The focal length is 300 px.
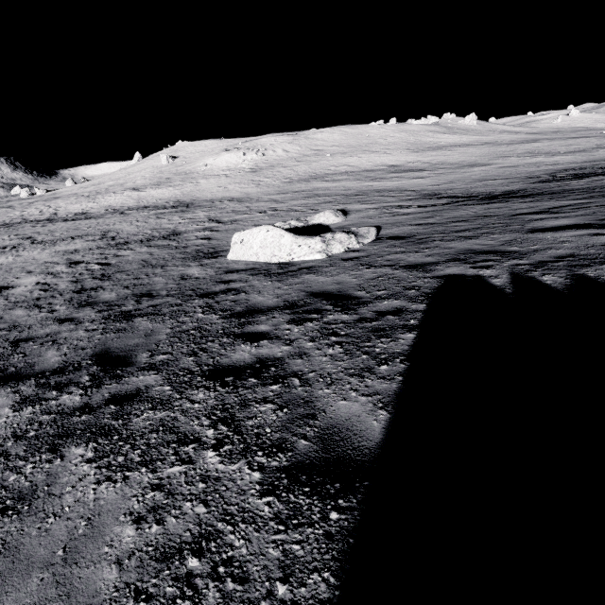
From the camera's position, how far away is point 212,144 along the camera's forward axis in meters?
76.9

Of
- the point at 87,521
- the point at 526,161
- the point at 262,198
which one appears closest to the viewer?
the point at 87,521

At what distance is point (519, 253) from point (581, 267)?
1428 millimetres

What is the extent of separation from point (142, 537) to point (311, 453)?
1.36 metres

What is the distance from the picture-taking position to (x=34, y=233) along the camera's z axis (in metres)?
25.4

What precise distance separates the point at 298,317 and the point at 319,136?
69670 millimetres

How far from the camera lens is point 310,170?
147ft

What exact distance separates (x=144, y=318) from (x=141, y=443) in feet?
14.5

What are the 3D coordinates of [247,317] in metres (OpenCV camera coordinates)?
(-1.08, 0.29, 5.93)

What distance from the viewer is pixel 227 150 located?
59.0 meters

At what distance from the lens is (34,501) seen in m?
2.65

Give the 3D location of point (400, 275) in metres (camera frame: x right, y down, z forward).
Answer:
(2.18, -0.60, 6.73)

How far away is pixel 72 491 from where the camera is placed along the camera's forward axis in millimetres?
2682

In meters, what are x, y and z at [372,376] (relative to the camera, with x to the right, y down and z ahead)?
(0.81, 0.85, 3.47)

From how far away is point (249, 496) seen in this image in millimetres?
2330

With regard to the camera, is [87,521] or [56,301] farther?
[56,301]

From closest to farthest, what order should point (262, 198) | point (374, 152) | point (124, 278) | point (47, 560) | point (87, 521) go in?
point (47, 560), point (87, 521), point (124, 278), point (262, 198), point (374, 152)

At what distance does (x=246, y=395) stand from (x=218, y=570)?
5.81 feet

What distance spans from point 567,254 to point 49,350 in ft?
34.7

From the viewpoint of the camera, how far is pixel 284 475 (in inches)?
96.7

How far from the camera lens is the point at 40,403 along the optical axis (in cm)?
421

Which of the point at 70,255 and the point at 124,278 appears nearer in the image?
the point at 124,278

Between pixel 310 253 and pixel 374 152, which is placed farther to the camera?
pixel 374 152
